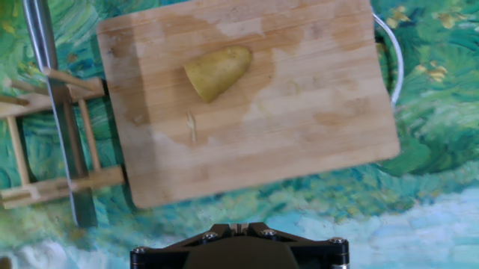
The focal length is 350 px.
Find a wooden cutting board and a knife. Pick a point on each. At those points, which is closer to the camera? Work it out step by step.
Wooden cutting board: pixel (300, 122), depth ≈ 41.9 cm
Knife: pixel (40, 26), depth ≈ 35.4 cm
Compare the depths: 35.4 < 41.9
Answer: knife
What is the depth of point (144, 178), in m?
0.421
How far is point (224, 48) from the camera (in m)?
0.420
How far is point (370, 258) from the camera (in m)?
0.427
